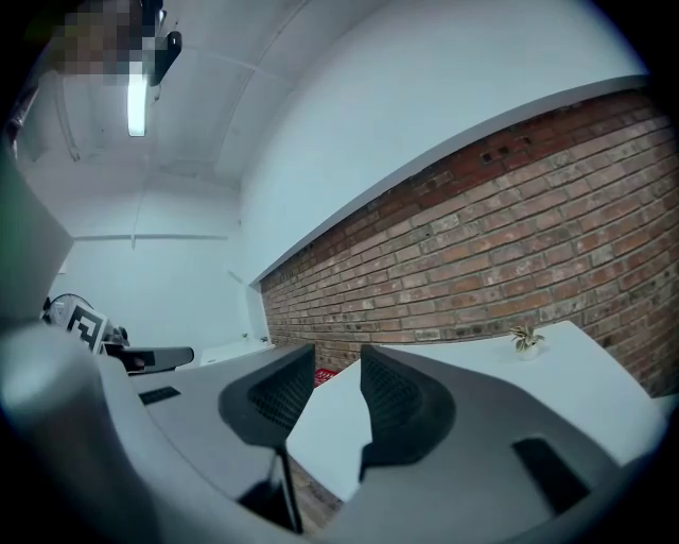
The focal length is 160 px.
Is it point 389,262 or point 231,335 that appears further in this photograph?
point 231,335

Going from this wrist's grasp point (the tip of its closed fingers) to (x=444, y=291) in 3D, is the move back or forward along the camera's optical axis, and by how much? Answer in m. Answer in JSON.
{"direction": "forward", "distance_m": 0.440}

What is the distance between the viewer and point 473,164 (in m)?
0.43

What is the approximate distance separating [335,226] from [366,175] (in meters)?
0.39

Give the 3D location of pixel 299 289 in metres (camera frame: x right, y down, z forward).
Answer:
(-0.330, 0.166, 1.252)

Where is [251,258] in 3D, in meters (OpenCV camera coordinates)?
(-1.010, -0.116, 1.679)

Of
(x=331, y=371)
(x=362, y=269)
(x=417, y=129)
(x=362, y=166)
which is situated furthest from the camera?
(x=331, y=371)

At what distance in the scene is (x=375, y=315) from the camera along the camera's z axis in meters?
0.77

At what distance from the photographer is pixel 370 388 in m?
0.08

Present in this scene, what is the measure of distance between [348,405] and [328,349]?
0.71 meters

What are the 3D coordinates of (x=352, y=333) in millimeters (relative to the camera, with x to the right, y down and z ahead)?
(68, 367, 875)

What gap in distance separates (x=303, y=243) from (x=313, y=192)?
33.9cm

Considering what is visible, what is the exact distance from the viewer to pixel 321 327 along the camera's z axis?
1069mm

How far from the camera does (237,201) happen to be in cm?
211.5

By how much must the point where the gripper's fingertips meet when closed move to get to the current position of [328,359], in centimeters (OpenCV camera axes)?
(-8.1, 58.6, 92.9)

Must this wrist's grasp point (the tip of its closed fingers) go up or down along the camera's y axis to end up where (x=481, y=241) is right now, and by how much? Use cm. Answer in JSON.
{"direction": "up", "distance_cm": 14.8}

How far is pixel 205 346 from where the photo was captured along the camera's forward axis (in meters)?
1.34

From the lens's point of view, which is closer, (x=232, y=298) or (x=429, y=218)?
(x=429, y=218)

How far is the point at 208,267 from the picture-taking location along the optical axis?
1.64m

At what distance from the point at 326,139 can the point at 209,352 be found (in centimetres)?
195.7

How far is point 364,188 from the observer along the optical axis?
0.62m

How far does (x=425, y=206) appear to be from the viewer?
58.0cm

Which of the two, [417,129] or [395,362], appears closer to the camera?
[395,362]

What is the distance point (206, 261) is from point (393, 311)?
7.015 ft

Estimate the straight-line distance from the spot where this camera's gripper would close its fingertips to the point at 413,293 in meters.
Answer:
0.62

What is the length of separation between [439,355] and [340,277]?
0.64 metres

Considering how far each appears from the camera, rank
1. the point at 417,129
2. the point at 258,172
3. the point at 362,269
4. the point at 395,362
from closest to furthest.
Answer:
the point at 395,362 < the point at 417,129 < the point at 362,269 < the point at 258,172
